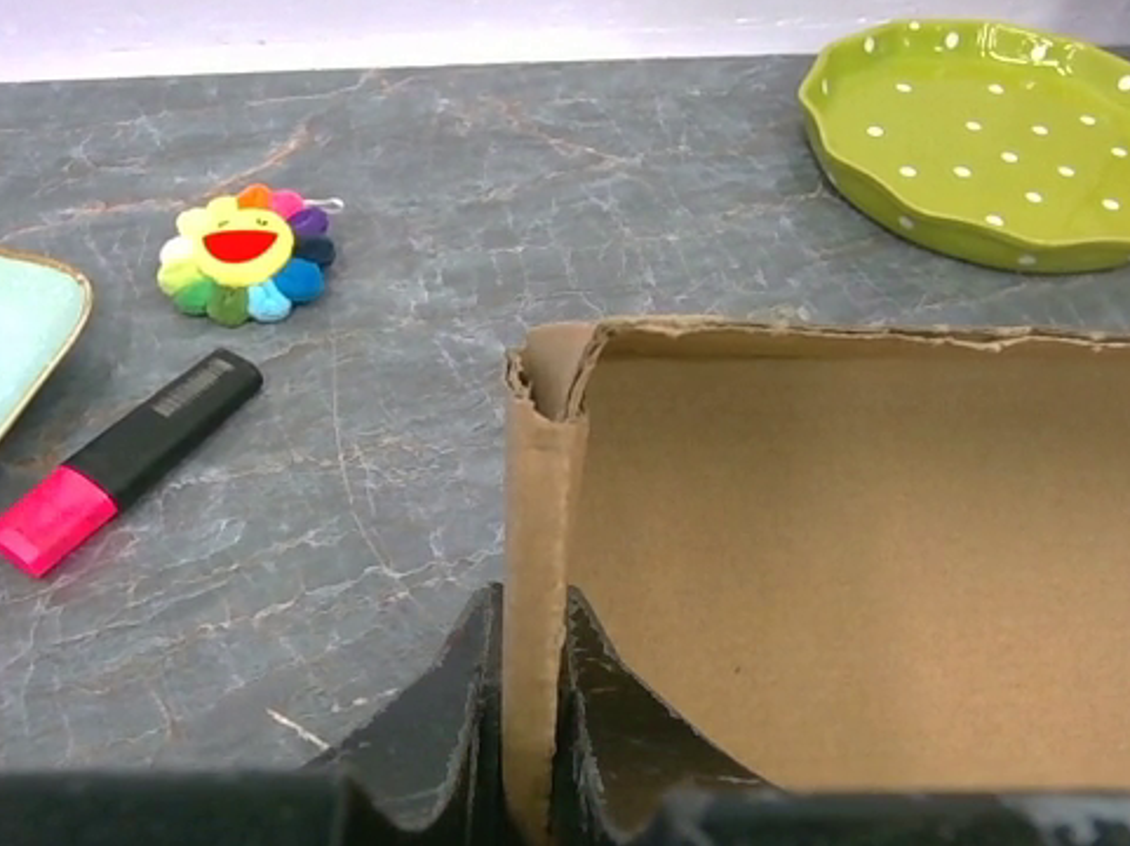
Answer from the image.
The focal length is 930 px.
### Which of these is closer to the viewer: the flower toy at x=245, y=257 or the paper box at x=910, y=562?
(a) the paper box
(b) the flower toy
(a)

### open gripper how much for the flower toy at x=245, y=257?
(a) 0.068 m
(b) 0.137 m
(a)

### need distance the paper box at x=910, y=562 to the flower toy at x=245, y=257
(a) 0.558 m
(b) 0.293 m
(b)

